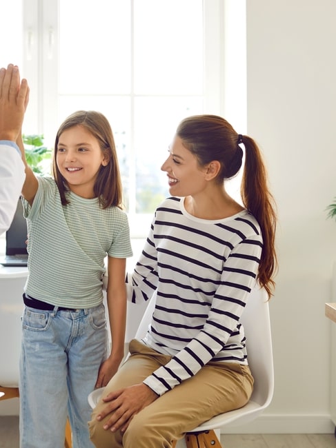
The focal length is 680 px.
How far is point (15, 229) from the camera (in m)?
2.721
